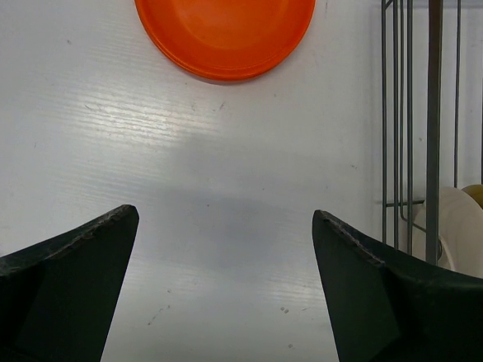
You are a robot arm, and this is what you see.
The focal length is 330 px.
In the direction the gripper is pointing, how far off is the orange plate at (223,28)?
around 20.0 cm
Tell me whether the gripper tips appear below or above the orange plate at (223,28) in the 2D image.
below
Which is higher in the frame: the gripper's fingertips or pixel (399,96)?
pixel (399,96)
